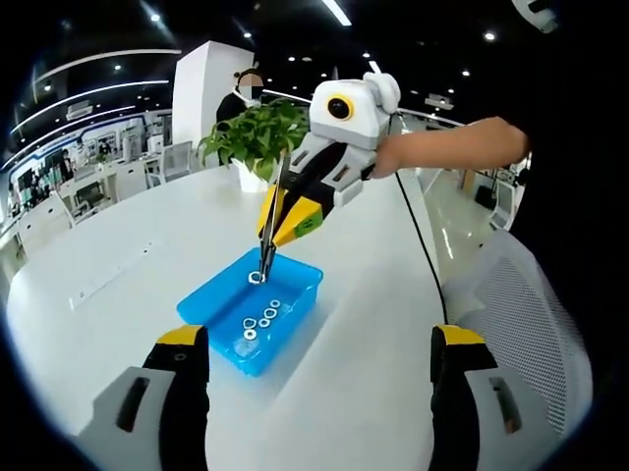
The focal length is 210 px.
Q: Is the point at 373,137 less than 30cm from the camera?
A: yes
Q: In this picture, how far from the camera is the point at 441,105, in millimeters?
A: 4060mm
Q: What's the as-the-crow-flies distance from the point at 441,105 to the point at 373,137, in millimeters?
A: 6170mm
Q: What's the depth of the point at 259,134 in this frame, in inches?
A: 21.8in
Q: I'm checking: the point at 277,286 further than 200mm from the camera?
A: yes
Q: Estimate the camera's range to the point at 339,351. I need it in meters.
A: 0.225m
